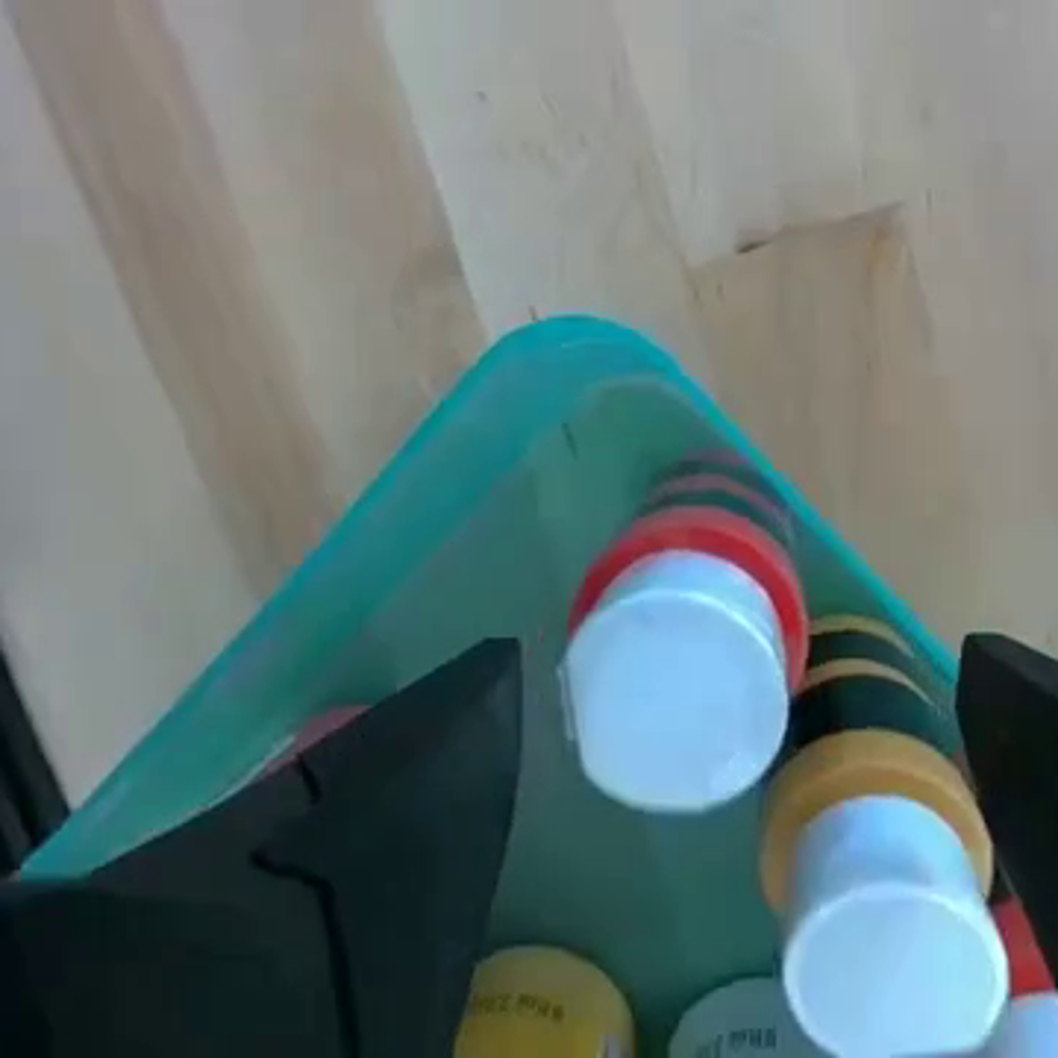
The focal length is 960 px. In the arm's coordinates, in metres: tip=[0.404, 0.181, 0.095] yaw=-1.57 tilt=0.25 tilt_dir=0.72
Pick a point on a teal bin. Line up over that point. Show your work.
Teal bin: at (448, 568)
Spot straight below the gripper: (766, 682)
Offset right in the picture ≈ -0.079 m
Offset up in the picture ≈ -0.011 m (as if seen from straight overhead; perspective puts the point's pixel above the landing spot)
Picture right, in the arm's axes = (cos(yaw), sin(yaw)) = (cos(-1.57), sin(-1.57)) = (0.001, -1.000)
Picture up, in the arm's axes = (-sin(yaw), cos(yaw)) = (1.000, 0.001)
Move = offset right × picture right + offset up × picture up = -0.079 × (0.001, -1.000) + (-0.011) × (1.000, 0.001) = (-0.011, 0.079) m
Goal = tip + move = (0.404, 0.181) + (-0.011, 0.079) = (0.393, 0.260) m
Length of the move = √((-0.011)² + 0.079²) = 0.080 m
Lined up before the move (within 0.02 m)? 0.080 ≥ 0.02, so no
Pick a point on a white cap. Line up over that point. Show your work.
White cap: at (674, 680)
Spot straight below the gripper: (766, 682)
Offset right in the picture ≈ -0.011 m
Offset up in the picture ≈ 0.000 m
Picture right, in the arm's axes = (cos(yaw), sin(yaw)) = (cos(-1.57), sin(-1.57)) = (0.001, -1.000)
Picture up, in the arm's axes = (-sin(yaw), cos(yaw)) = (1.000, 0.001)
Move = offset right × picture right + offset up × picture up = -0.011 × (0.001, -1.000) + 0.000 × (1.000, 0.001) = (0.000, 0.011) m
Goal = tip + move = (0.404, 0.181) + (0.000, 0.011) = (0.404, 0.192) m
Length of the move = √(0.000² + 0.011²) = 0.011 m
Lined up before the move (within 0.02 m)? 0.011 < 0.02, so yes
